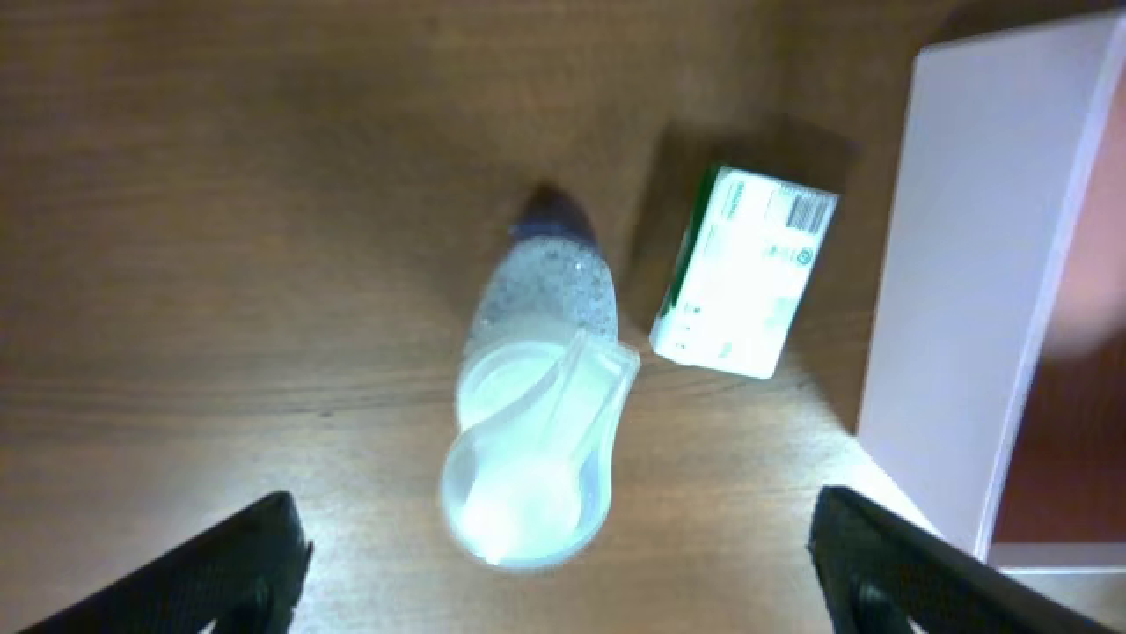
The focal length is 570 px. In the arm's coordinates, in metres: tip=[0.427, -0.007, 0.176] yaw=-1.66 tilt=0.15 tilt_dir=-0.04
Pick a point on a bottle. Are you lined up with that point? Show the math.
Bottle: pixel (514, 458)
Going straight down, the gripper lands at: (562, 440)
Gap right in the image: about -0.010 m
Gap up in the image: about -0.003 m
Image right, in the arm's axes = (cos(yaw), sin(yaw)) = (cos(-1.66), sin(-1.66)) = (-0.089, -0.996)
Image up, in the arm's axes = (-sin(yaw), cos(yaw)) = (0.996, -0.089)
Move = gap right * image right + gap up * image up = -0.010 * (-0.089, -0.996) + (-0.003) * (0.996, -0.089) = (-0.002, 0.010) m
Target = tip + move = (0.427, -0.007) + (-0.002, 0.010) = (0.425, 0.003) m
Distance to move = sqrt((-0.002)^2 + 0.010^2) = 0.010 m
Lined up (within 0.02 m)? 0.010 < 0.02, so yes
